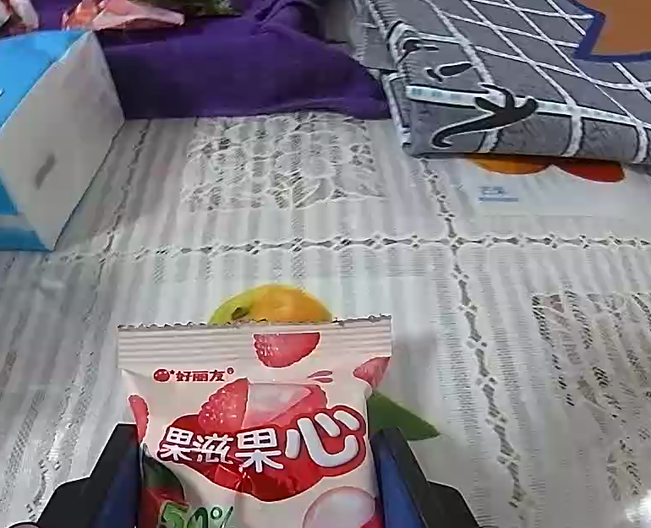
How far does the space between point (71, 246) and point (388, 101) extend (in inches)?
5.99

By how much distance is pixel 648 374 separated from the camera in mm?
143

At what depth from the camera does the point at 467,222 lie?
18.7cm

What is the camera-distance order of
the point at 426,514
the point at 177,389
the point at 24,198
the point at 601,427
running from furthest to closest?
the point at 24,198 → the point at 601,427 → the point at 177,389 → the point at 426,514

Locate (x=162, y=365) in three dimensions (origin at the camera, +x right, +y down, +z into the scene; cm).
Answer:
(-3.7, 2.3, 11.5)

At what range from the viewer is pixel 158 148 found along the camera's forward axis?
217 mm

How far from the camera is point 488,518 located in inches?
4.52

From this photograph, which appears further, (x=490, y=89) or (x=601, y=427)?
(x=490, y=89)

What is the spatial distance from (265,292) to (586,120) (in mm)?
151

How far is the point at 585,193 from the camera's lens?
20.1cm

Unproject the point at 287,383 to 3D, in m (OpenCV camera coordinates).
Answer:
(-0.008, 0.026, 0.113)

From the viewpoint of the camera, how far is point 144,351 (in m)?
0.117

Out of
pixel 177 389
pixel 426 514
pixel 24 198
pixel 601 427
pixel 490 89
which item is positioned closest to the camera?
pixel 426 514

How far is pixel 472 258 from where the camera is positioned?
0.176m

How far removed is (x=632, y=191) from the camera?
20.5cm

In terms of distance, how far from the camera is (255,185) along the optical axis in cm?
20.0

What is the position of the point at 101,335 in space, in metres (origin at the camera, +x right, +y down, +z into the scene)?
(-0.070, 0.022, 0.152)

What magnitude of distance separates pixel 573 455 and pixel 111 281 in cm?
15.5

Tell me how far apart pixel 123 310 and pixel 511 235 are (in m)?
0.138

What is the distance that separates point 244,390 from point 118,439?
29mm

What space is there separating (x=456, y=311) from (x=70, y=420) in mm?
121

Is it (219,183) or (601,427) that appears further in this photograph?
(219,183)

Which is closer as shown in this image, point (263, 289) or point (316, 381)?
point (316, 381)
